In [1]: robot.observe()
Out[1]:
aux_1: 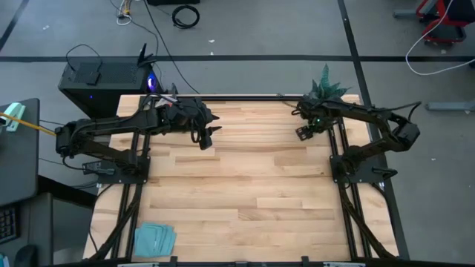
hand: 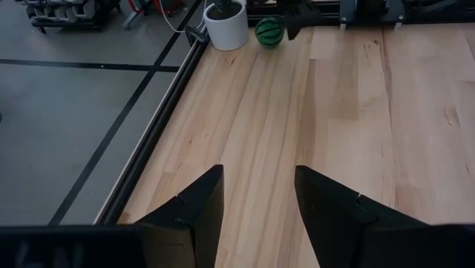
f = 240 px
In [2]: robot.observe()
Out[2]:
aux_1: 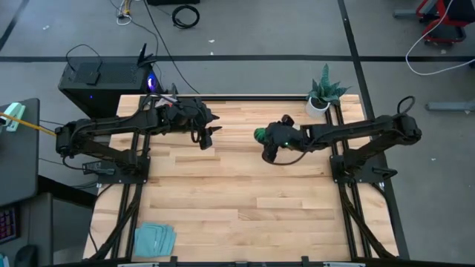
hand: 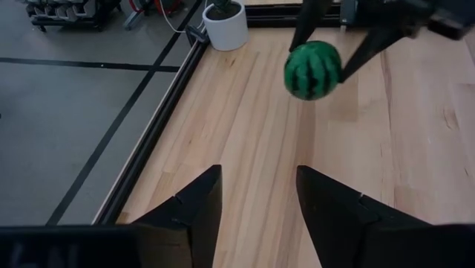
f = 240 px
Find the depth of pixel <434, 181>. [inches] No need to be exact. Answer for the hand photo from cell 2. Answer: Approx. 13 inches.
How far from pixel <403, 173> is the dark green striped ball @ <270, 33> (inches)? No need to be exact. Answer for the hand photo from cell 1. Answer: Approx. 14 inches.
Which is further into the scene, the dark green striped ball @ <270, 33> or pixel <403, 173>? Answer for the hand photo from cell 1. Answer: The dark green striped ball @ <270, 33>.
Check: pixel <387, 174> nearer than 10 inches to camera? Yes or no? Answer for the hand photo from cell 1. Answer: No.
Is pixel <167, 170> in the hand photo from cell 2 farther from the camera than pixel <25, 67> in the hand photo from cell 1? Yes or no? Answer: No.
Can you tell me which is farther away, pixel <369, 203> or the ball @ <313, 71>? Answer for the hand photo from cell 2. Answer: The ball @ <313, 71>.
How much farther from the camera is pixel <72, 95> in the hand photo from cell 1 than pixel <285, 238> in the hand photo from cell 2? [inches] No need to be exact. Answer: 67 inches.
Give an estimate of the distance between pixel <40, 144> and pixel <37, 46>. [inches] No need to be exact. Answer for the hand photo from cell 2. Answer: Approx. 62 inches.
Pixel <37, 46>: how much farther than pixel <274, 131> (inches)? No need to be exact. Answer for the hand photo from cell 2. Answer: Approx. 86 inches.
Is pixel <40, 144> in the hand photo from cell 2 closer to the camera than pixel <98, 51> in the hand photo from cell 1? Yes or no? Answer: Yes.
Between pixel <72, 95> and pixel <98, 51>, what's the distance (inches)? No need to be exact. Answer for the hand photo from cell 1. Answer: Approx. 23 inches.
